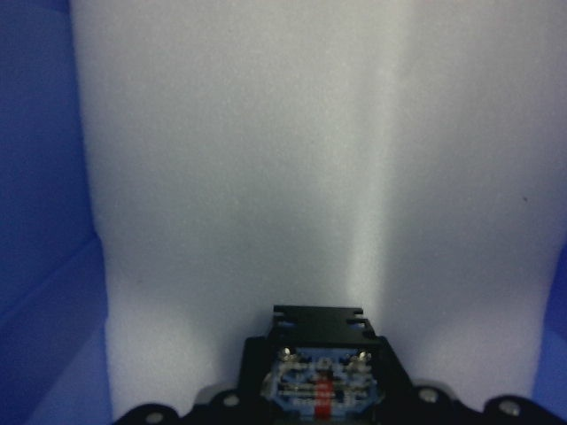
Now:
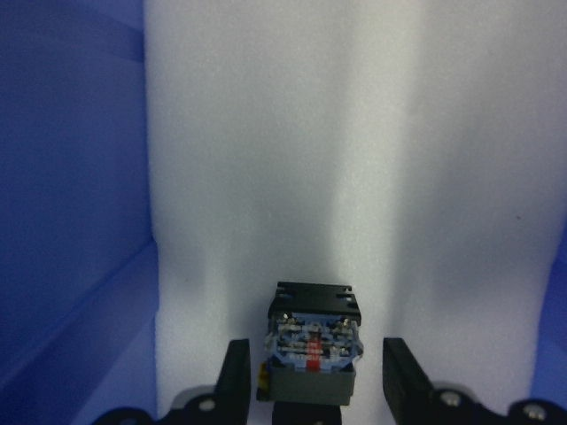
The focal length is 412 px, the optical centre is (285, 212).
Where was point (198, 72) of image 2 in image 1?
[143, 26]
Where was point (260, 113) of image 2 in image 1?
[222, 79]
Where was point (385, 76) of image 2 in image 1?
[375, 32]
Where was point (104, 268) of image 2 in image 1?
[22, 279]
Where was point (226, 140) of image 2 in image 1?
[181, 112]
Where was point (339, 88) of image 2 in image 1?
[319, 47]
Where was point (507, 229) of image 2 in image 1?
[513, 215]
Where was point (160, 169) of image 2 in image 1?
[101, 149]
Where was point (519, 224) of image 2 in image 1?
[527, 209]
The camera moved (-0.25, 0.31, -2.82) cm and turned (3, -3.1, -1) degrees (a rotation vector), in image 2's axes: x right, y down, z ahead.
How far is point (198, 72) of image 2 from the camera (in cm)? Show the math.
In image 1: (143, 26)
Lens distortion: small
Without the rotation = (143, 26) rotated by (-3, 3.1, 1) degrees = (173, 52)
Parallax in x = 173 - 198 = -25 px
Pixels from centre = 173 - 285 = -112 px
Depth = (focal length · move right - pixels from centre · move ahead) / parallax = (412 · (-0.25) - (-112) · (-2.82)) / (-25) = (-103 - 315.84) / (-25) = -418.84 / (-25) = 16.8 cm
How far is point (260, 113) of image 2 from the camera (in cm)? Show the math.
In image 1: (222, 79)
Lens distortion: small
Without the rotation = (222, 79) rotated by (-3, 3.1, 1) degrees = (248, 102)
Parallax in x = 248 - 260 = -12 px
Pixels from centre = 248 - 285 = -37 px
Depth = (focal length · move right - pixels from centre · move ahead) / parallax = (412 · (-0.25) - (-37) · (-2.82)) / (-12) = (-103 - 104.34) / (-12) = -207.34 / (-12) = 17.3 cm
